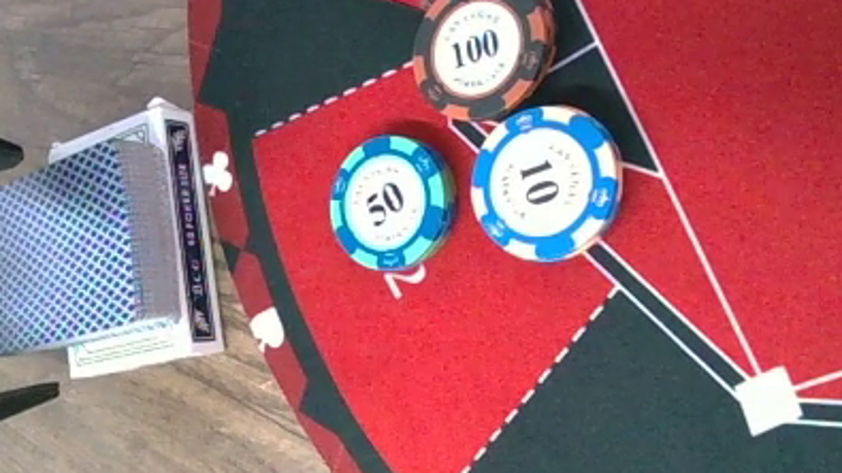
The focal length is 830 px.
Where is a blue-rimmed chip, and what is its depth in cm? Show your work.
Location: (546, 169)
Edge pixels: (546, 107), (546, 261)
Size in the image = 261 - 107 = 154 px
True size ≈ 4.0 cm
Depth = focal length × true size / size in the image = 830 × 4.0 / 154 = 21.6 cm
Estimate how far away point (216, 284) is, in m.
0.298
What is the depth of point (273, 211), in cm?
28.3
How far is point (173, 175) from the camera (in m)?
0.291
